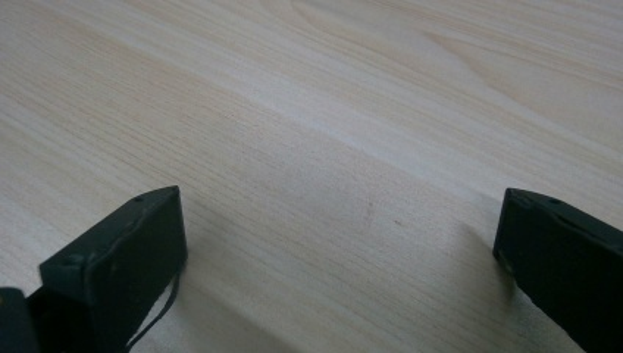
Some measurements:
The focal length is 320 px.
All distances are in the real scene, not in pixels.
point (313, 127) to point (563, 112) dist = 4.4 inches
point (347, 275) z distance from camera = 4.5 inches
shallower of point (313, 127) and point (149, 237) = point (149, 237)
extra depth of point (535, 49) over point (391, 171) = 1.0 inches
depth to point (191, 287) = 4.5 inches
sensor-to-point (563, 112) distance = 5.6 inches
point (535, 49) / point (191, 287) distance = 7.5 inches
